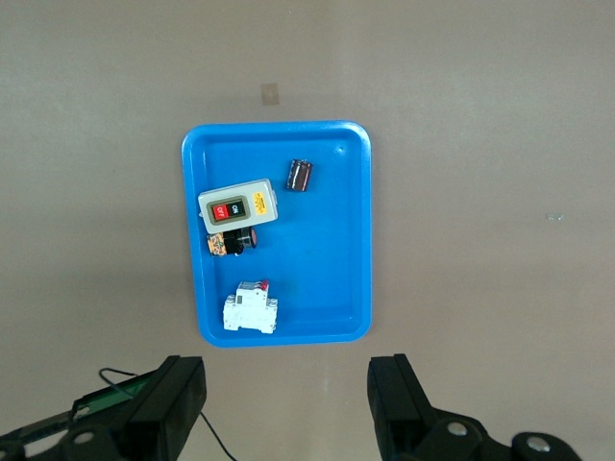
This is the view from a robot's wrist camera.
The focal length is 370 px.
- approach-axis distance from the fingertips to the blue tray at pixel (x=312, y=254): 41.5 cm
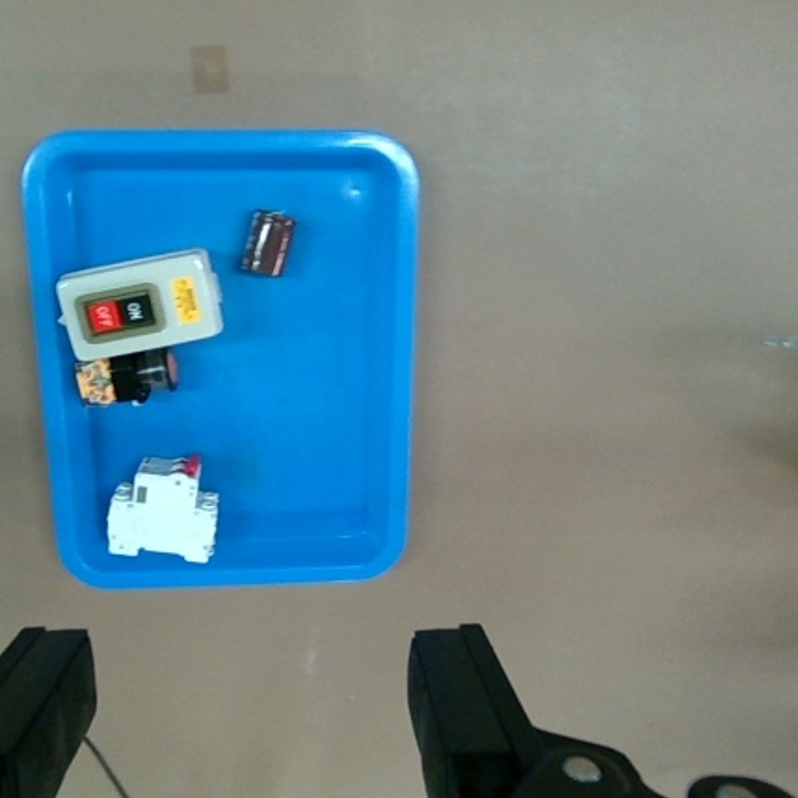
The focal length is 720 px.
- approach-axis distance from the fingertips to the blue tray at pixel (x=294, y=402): 39.0 cm
